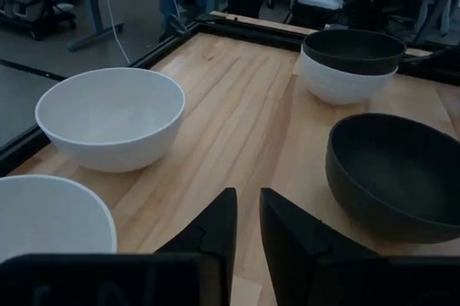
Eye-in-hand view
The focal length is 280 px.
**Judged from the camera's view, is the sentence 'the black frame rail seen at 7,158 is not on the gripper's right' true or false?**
true

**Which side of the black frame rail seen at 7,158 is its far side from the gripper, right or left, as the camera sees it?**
left

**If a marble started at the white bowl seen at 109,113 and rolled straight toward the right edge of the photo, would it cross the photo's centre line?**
yes

